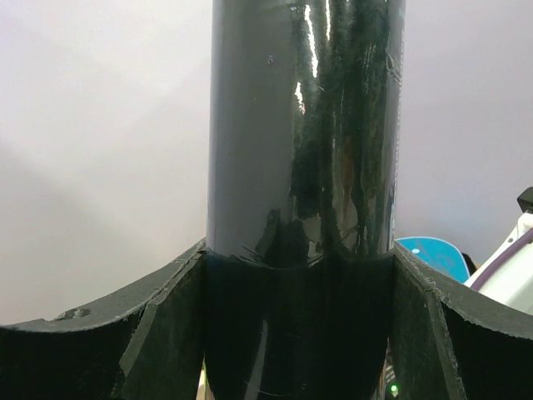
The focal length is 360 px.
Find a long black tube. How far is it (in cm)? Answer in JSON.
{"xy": [307, 78], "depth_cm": 9.4}
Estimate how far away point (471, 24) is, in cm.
85.1
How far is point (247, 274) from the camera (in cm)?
10.1
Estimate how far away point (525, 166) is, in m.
0.856
